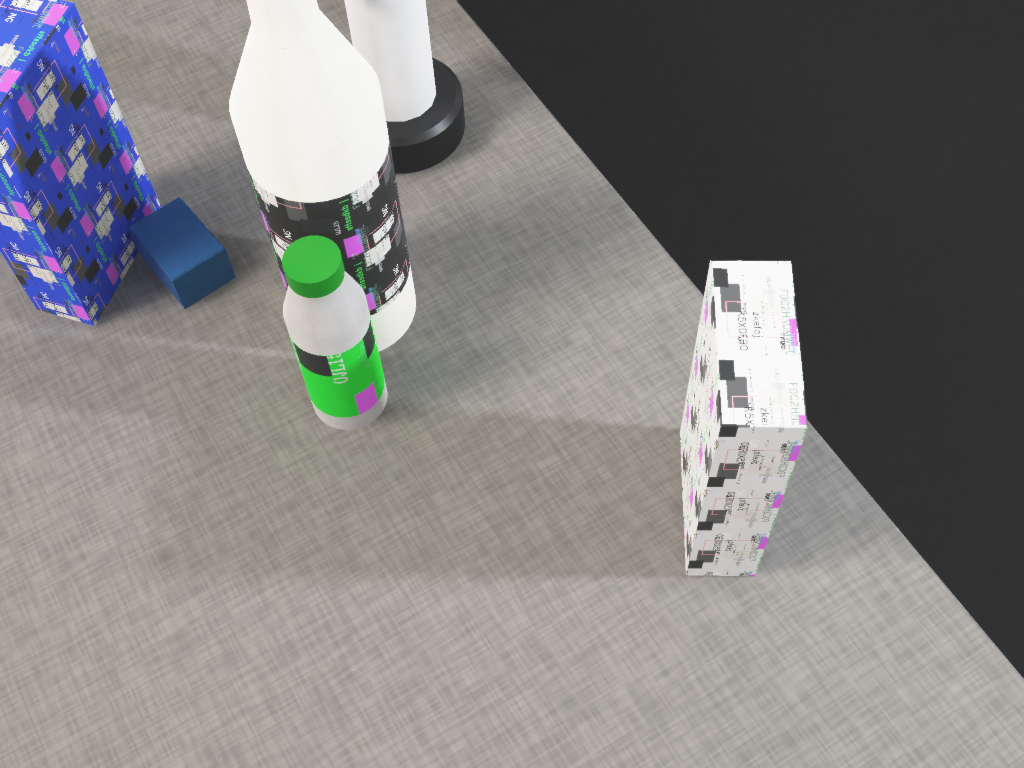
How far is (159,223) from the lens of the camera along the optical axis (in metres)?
0.791

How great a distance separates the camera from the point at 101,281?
2.575 ft

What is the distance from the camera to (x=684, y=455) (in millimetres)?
710

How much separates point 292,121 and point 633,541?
0.293 meters

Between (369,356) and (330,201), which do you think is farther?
(369,356)

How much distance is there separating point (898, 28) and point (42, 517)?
1624 mm

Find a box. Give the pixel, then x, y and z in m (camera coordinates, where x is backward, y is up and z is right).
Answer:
[740, 416], at (-0.550, -0.014, 0.099)

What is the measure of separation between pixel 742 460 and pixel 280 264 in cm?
29.5

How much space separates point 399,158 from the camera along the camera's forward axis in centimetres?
82.9

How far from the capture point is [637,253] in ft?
2.651

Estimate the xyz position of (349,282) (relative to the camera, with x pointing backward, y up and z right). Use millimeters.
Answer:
(-661, 53, -85)

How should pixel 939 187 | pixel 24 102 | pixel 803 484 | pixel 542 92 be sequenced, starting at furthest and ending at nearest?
pixel 542 92 → pixel 939 187 → pixel 803 484 → pixel 24 102

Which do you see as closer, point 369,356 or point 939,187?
point 369,356

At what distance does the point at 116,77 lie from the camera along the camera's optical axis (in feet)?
2.954

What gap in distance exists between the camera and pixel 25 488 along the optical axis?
73.5 centimetres

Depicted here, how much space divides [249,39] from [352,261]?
0.465ft

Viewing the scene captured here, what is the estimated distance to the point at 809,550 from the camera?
0.701 m

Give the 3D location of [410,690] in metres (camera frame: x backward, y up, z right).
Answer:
(-0.668, -0.162, -0.054)
